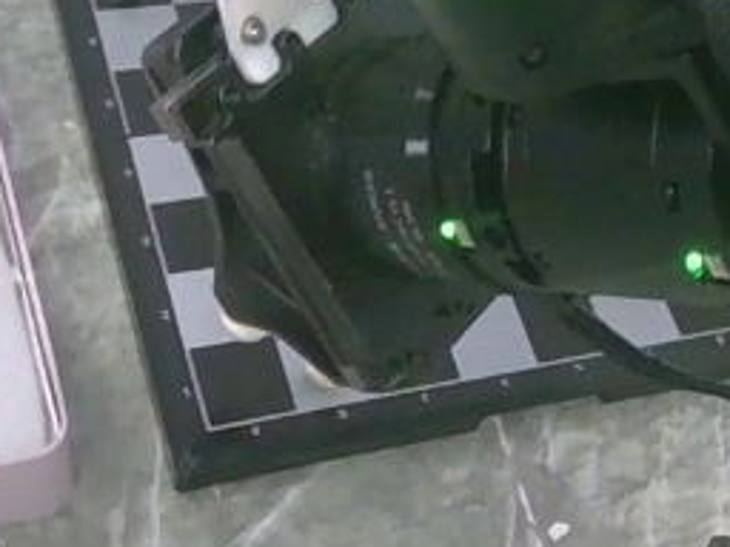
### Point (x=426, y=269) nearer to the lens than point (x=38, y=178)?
yes

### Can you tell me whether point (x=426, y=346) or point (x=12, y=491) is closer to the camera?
point (x=426, y=346)

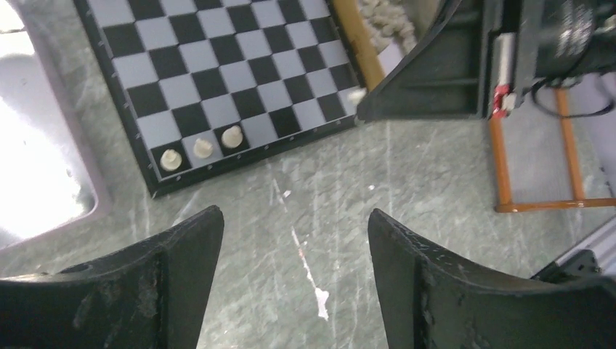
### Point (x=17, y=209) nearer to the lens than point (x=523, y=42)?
no

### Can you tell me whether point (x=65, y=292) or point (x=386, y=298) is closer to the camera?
point (x=65, y=292)

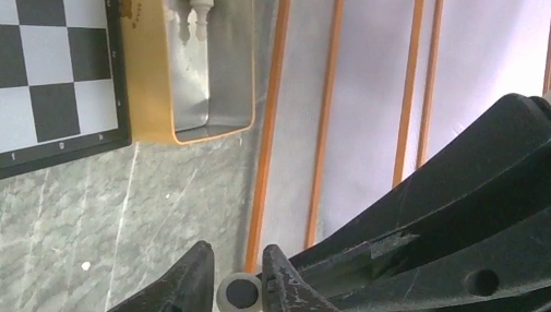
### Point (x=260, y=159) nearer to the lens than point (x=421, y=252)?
no

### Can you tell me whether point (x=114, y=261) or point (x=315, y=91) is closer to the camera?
point (x=114, y=261)

